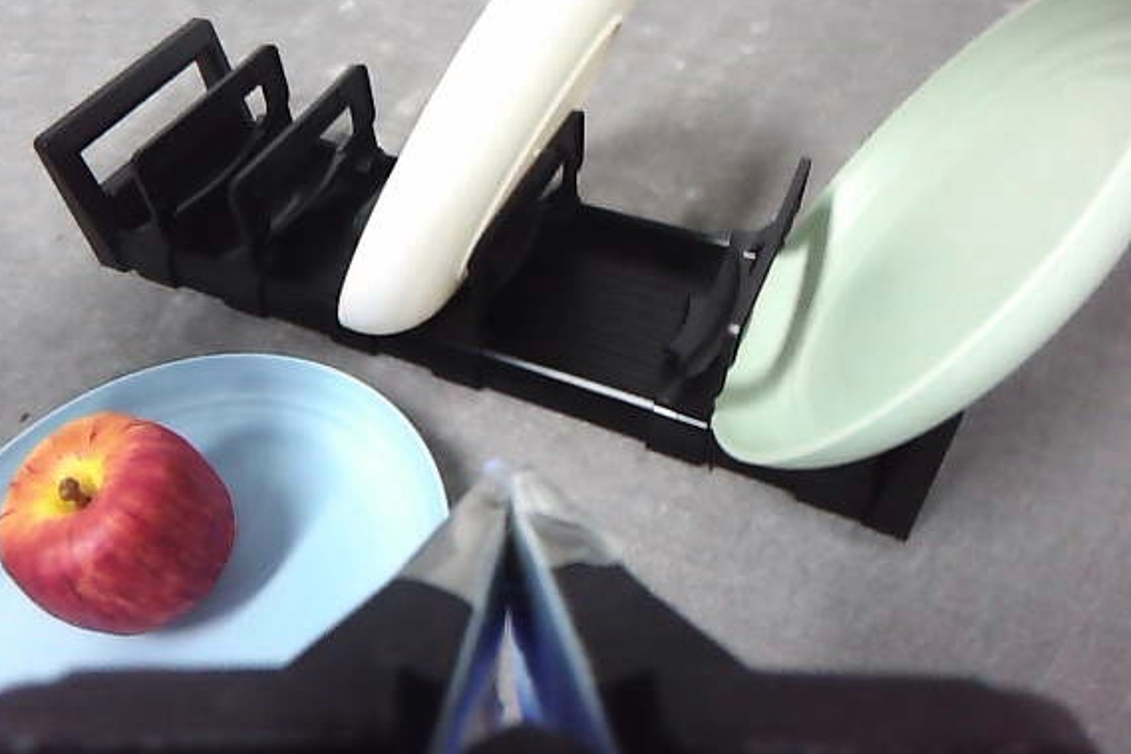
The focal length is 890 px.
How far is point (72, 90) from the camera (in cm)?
58.2
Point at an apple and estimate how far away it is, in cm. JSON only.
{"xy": [118, 514], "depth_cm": 28.2}
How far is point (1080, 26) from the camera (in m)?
0.294
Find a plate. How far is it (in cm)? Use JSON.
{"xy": [332, 482], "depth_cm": 35.7}
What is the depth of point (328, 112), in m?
0.420
